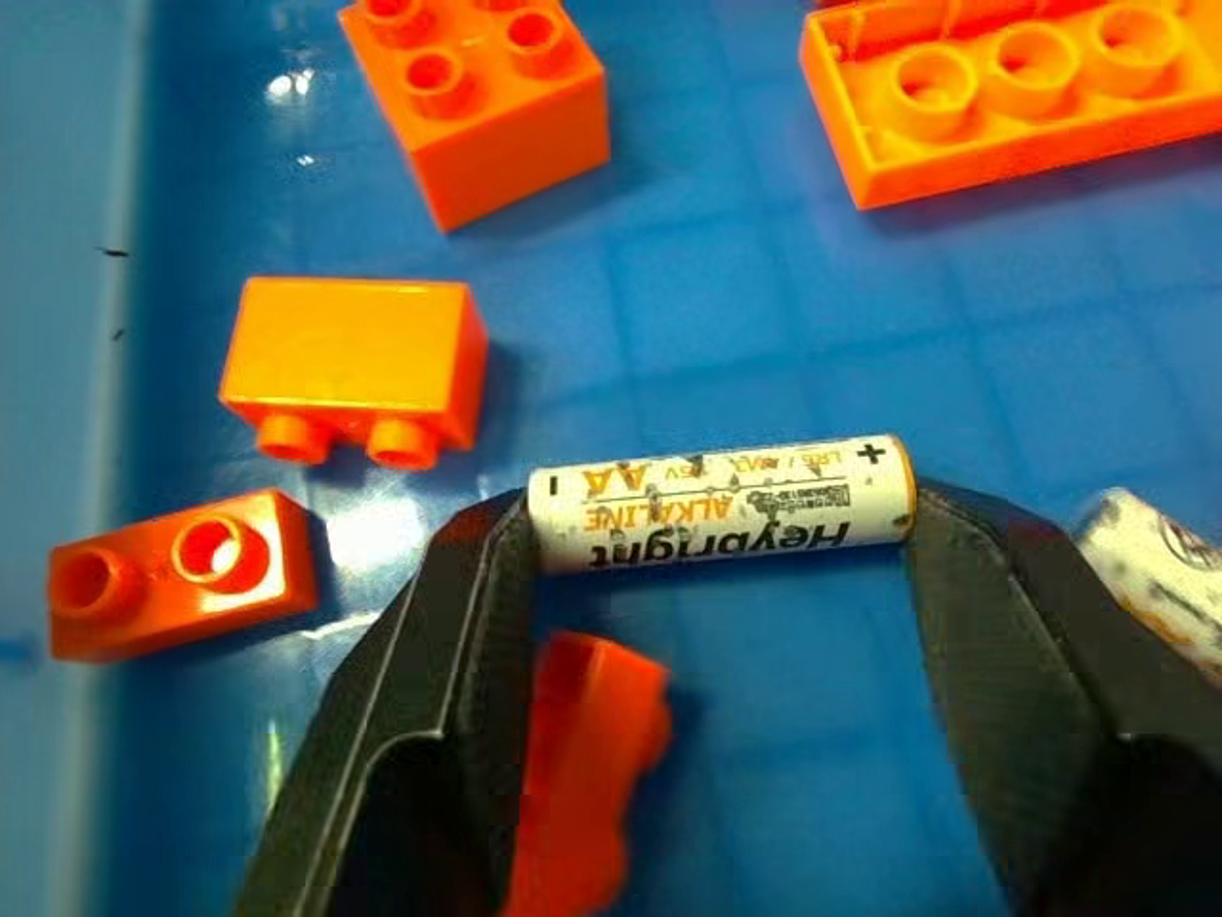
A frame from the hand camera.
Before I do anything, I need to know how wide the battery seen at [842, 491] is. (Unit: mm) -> ~14 mm
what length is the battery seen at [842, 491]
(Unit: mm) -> ~49 mm
